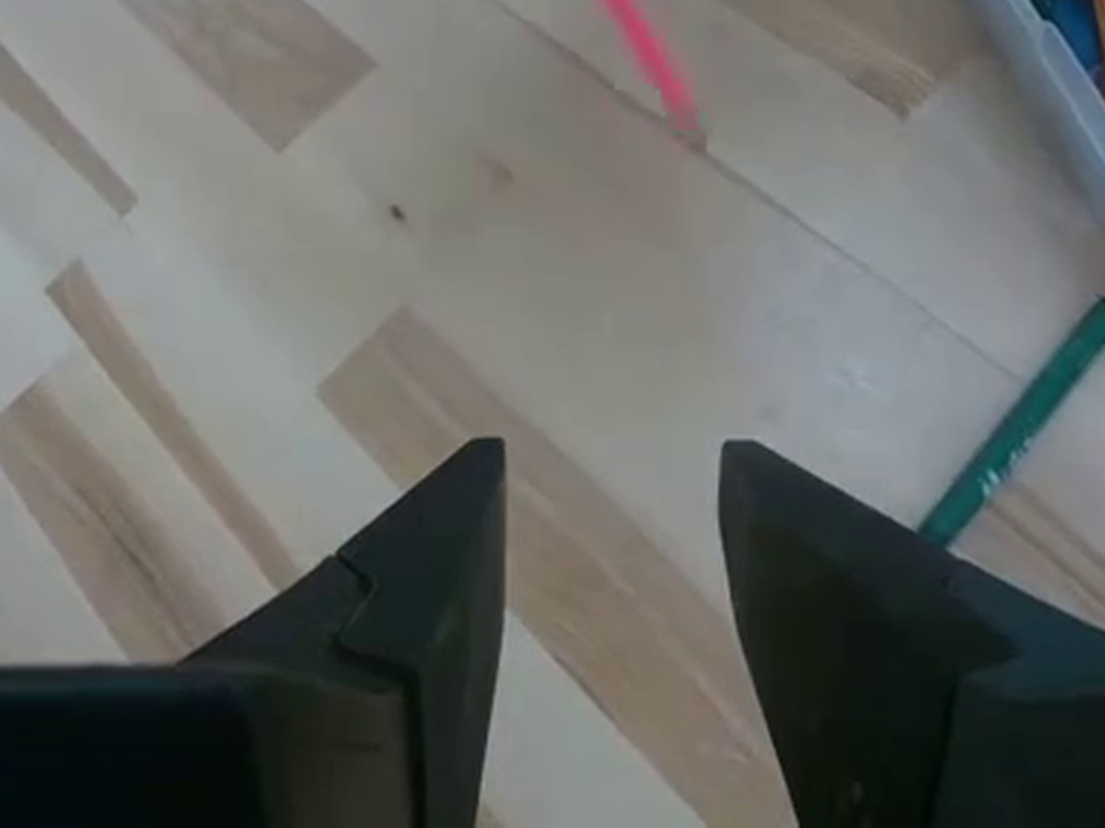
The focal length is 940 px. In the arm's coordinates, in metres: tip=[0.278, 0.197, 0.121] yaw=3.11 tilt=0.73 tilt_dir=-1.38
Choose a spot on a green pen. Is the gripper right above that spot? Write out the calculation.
Green pen: at (1022, 425)
Where the gripper would land: (676, 570)
Error right in the image ≈ 0.088 m
Error up in the image ≈ 0.033 m
Image right, in the arm's axes = (cos(yaw), sin(yaw)) = (cos(3.11), sin(3.11)) = (-1.000, 0.032)
Image up, in the arm's axes = (-sin(yaw), cos(yaw)) = (-0.032, -1.000)
Move = error right × image right + error up × image up = 0.088 × (-1.000, 0.032) + 0.033 × (-0.032, -1.000) = (-0.089, -0.030) m
New position = tip + move = (0.278, 0.197) + (-0.089, -0.030) = (0.189, 0.167) m
Length of the move = √((-0.089)² + (-0.030)²) = 0.094 m
Lined up (within 0.02 m)? 0.094 ≥ 0.02, so no
